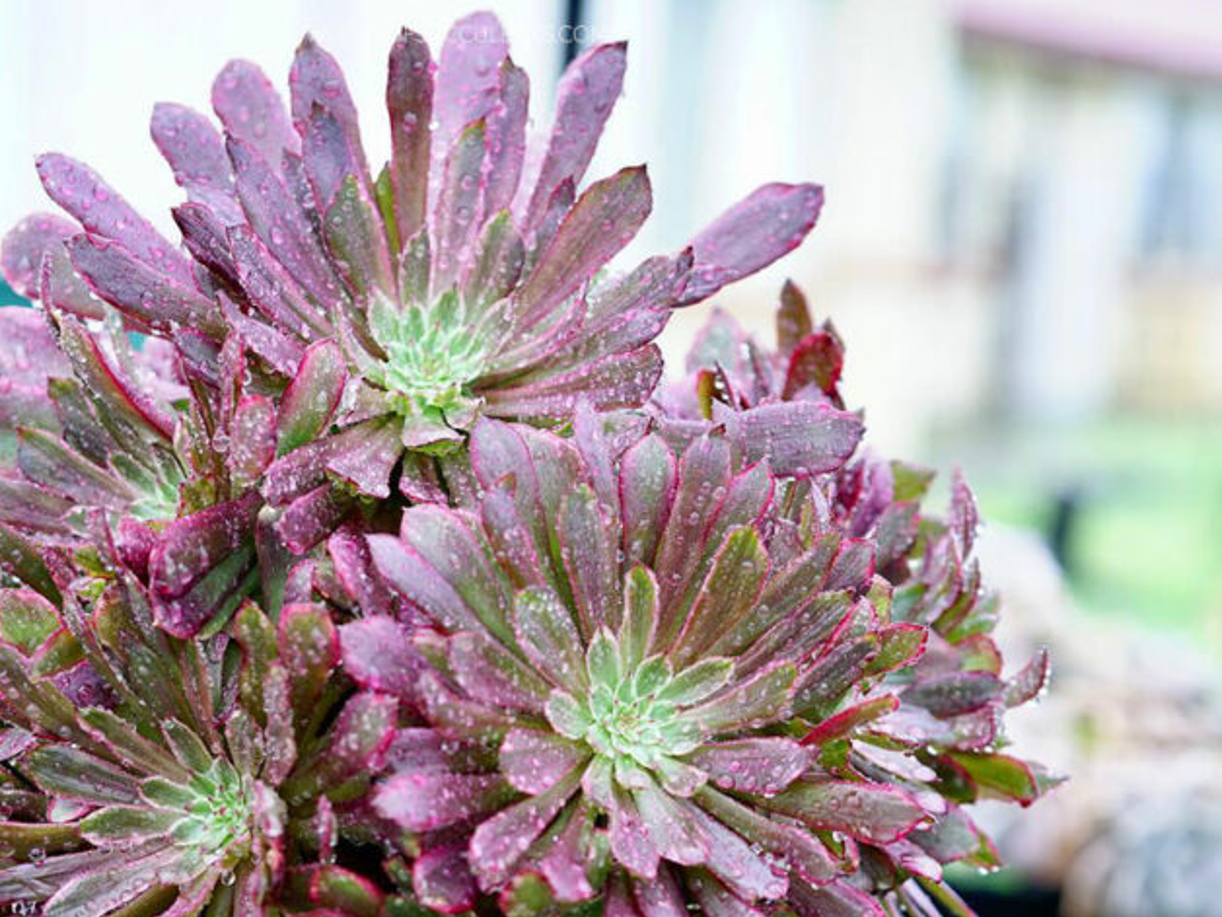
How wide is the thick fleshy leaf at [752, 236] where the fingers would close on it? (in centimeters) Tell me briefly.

Around 1.2 centimeters across.

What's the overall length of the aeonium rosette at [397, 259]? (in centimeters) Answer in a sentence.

My estimate is 14.1 centimeters.

